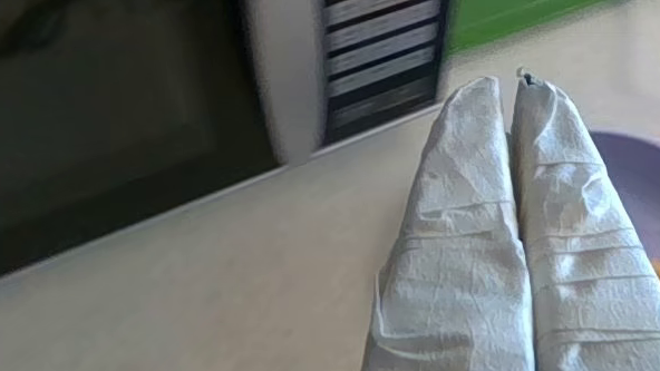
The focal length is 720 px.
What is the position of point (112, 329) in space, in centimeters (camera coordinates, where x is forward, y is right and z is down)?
(43.6, -12.2, 8.1)

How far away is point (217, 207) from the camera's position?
48.0cm

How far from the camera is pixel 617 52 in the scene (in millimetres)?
545

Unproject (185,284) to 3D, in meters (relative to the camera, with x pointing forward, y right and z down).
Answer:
(0.451, -0.084, 0.059)

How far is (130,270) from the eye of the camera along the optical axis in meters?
0.457

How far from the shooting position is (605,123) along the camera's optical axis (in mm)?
512

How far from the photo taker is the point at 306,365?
424 mm

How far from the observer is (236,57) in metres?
0.394

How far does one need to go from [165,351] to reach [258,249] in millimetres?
80

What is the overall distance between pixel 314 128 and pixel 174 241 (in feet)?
0.372

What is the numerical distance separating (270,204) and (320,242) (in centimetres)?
4.3

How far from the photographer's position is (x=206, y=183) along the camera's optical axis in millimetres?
467

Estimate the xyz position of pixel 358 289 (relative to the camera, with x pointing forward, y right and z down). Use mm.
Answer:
(449, 19, 63)

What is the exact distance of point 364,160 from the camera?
0.499 metres

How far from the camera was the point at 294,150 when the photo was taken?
450mm
